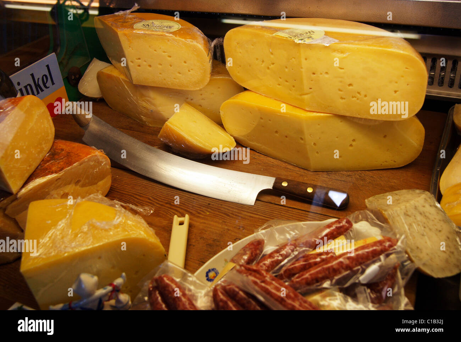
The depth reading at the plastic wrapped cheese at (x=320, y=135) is 856mm.
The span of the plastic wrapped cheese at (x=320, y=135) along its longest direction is 327mm.
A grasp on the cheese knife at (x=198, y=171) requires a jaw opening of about 50mm.
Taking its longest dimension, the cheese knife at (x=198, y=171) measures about 444mm.
